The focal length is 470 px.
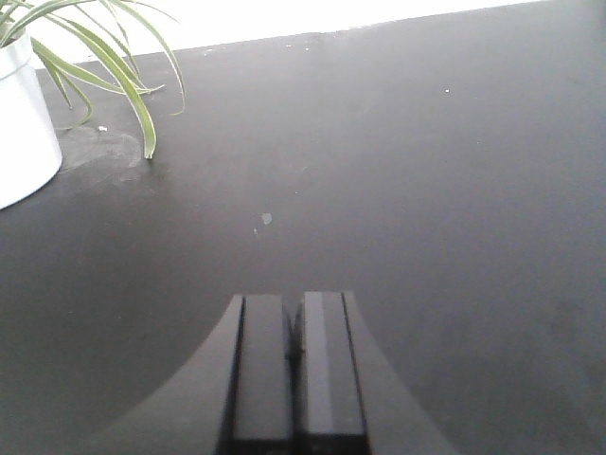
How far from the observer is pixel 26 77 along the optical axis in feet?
1.367

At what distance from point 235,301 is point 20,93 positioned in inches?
15.41

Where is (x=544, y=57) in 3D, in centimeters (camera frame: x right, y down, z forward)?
(29.0, -17.3, 54.4)

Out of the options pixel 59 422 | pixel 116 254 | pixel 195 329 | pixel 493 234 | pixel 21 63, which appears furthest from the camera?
pixel 21 63

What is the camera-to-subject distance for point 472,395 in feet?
0.754

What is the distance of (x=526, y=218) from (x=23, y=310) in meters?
0.352

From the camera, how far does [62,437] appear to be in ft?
0.791

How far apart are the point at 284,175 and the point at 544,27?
17.56 inches

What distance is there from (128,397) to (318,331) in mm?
197

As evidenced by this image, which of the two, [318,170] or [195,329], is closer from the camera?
[195,329]

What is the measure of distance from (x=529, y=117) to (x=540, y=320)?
0.245 metres

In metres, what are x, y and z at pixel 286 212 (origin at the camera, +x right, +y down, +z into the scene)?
(-0.006, 0.005, 0.373)

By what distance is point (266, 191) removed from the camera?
0.403 m

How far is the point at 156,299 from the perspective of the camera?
315mm

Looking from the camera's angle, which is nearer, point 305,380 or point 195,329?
point 305,380

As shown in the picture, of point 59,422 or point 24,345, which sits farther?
point 24,345

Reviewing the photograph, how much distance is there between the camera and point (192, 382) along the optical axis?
8.3 cm

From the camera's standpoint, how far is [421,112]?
47.8cm

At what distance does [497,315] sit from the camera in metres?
0.266

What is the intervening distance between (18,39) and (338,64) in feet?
1.222

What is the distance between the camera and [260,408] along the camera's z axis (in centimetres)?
8.4

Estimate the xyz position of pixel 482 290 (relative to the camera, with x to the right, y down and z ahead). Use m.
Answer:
(0.113, 0.050, 0.282)

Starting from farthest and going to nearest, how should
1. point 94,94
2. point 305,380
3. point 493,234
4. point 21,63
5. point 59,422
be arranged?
point 94,94 > point 21,63 > point 493,234 > point 59,422 > point 305,380
